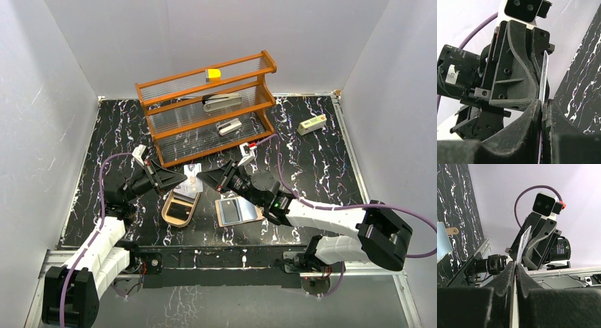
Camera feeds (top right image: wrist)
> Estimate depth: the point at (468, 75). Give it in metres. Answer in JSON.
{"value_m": 0.317}
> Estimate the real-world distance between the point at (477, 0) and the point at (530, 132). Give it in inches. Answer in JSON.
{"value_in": 23.1}
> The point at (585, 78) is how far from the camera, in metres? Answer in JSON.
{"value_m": 0.561}
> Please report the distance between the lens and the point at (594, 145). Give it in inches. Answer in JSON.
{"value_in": 1.3}
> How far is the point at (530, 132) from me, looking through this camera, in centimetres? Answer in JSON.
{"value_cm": 8.7}
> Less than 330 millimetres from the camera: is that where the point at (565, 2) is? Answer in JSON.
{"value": false}
